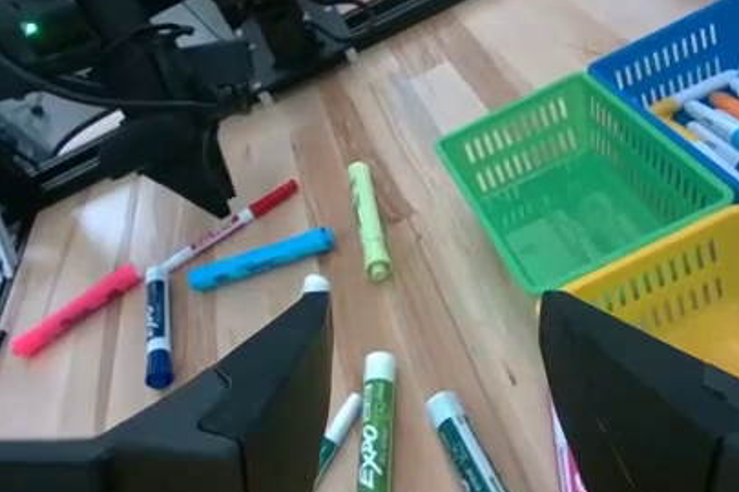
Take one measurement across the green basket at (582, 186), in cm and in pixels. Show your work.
Physical size: about 12.9 cm
Edge pixels: (482, 222), (659, 133)
Size in the image = sqrt((659 - 482)^2 + (222 - 133)^2) = 198 px
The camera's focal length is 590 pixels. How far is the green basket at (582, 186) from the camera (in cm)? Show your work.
Depth = focal length * physical size / size in the image = 590 * 12.9 / 198 = 38.4 cm
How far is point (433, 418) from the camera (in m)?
0.313
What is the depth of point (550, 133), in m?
0.416
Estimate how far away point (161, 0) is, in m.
1.028
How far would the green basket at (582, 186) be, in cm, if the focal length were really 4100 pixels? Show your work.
Depth = focal length * physical size / size in the image = 4100 * 12.9 / 198 = 267.1 cm
